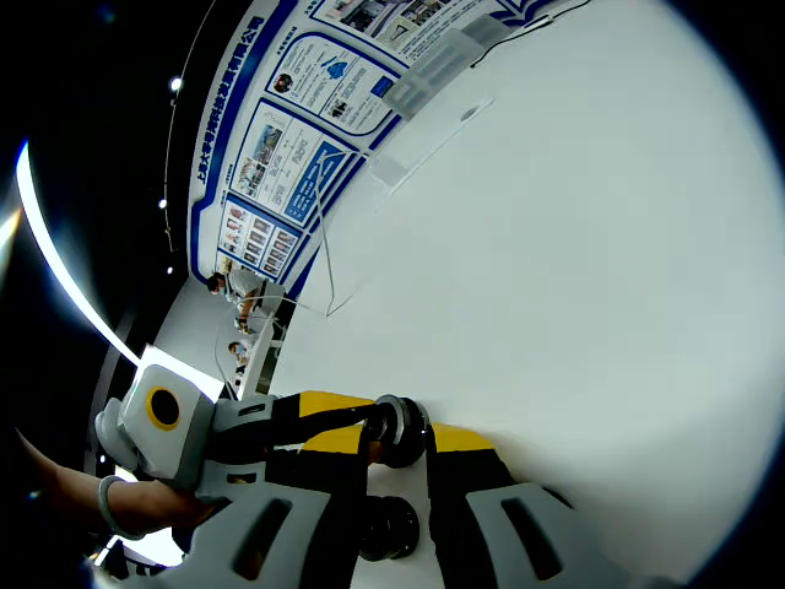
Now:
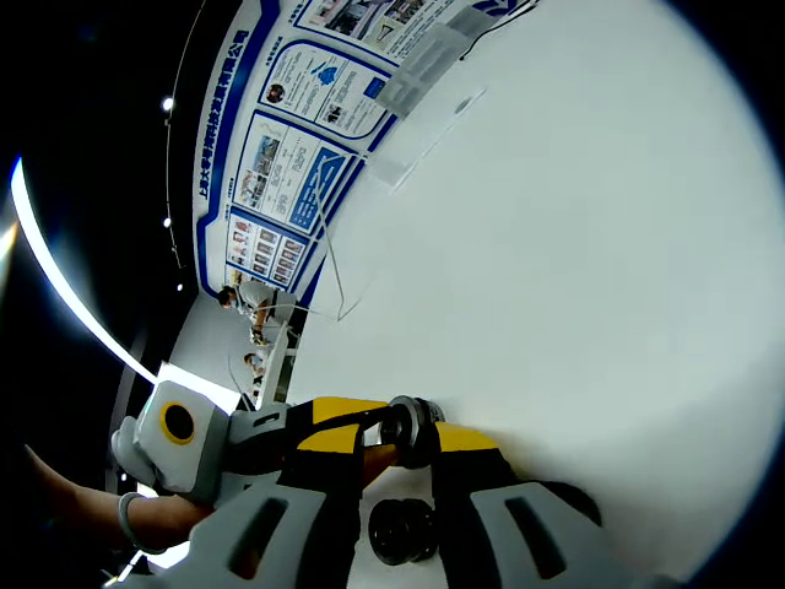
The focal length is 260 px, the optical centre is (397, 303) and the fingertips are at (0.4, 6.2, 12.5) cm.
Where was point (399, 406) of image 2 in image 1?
[385, 405]
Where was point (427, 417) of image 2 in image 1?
[415, 417]
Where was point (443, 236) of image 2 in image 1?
[437, 240]
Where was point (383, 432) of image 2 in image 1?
[368, 429]
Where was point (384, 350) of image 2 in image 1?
[371, 348]
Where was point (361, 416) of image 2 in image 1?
[348, 413]
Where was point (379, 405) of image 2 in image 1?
[366, 402]
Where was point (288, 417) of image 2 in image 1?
[274, 409]
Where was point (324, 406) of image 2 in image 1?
[311, 400]
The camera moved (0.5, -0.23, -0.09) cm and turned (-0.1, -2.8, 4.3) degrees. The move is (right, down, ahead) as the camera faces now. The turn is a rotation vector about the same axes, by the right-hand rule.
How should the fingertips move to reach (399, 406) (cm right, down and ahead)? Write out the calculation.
Same point in image 1: (385, 405)
Lens distortion: small
With the camera's turn undone = (385, 405) rotated by (0.1, 2.8, -4.3) degrees = (405, 405)
Disparity in x = 405 − 399 = 6 px, too small to triangulate
Estimated depth ≈ 13.6 cm
Right of the camera ≈ 0.1 cm
Down from the camera ≈ 5.7 cm
Offset = (right, down, depth) − fingertips = (0.1, 5.7, 13.6) − (0.4, 6.2, 12.5) = (-0.3, -0.5, 1.1) cm
Between the fingers? maybe
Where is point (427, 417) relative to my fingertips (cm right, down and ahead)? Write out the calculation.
Same point in image 1: (415, 417)
Lens distortion: small
With the camera's turn undone = (415, 417) rotated by (0.1, 2.8, -4.3) degrees = (436, 415)
Disparity in x = 436 − 427 = 9 px, too small to triangulate
Estimated depth ≈ 12.5 cm
Right of the camera ≈ 1.6 cm
Down from the camera ≈ 5.9 cm
Offset = (right, down, depth) − fingertips = (1.6, 5.9, 12.5) − (0.4, 6.2, 12.5) = (1.2, -0.3, 0.0) cm
Between the fingers? yes
